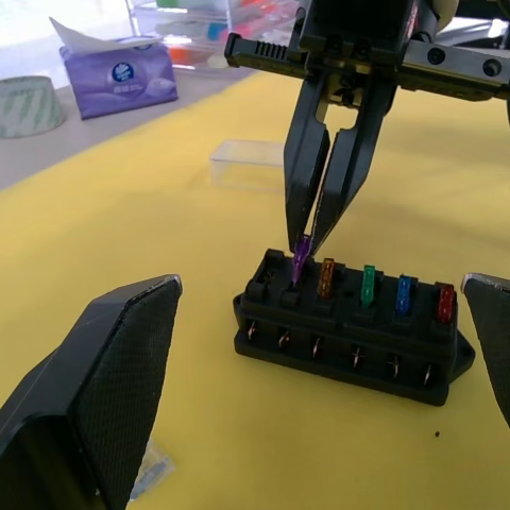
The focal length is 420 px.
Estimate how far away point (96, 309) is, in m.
0.075
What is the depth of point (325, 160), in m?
0.178
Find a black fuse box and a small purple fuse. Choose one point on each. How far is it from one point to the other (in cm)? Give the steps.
Black fuse box: at (411, 355), depth: about 16.9 cm
Small purple fuse: at (302, 249), depth: about 18.6 cm
Offset across the image: about 6.1 cm
Depth offset = 18.6 - 16.9 = 1.7 cm
Straight-line distance = sqrt(offset across the image^2 + depth offset^2) = sqrt(6.1^2 + 1.7^2) = 6.3 cm
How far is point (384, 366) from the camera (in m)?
0.179
